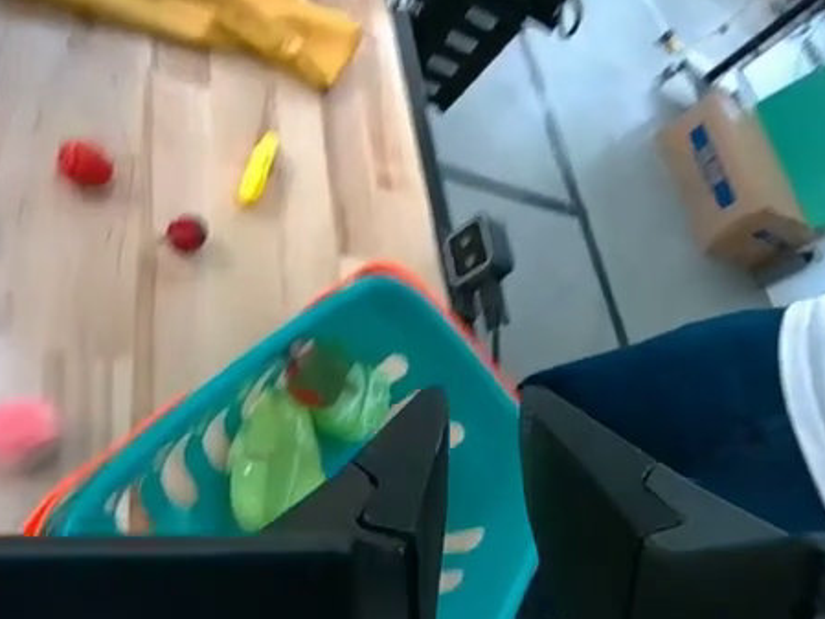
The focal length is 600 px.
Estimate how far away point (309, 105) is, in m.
0.479
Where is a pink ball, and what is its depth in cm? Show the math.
Position in the image: (21, 439)
Opposite edges: (21, 399), (21, 471)
Size in the image = 471 - 399 = 72 px
Actual size ≈ 3.2 cm
Distance from the camera = focal length * actual size / size in the image = 600 * 3.2 / 72 = 26.7 cm
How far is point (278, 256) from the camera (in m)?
0.399
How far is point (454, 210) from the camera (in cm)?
193.2
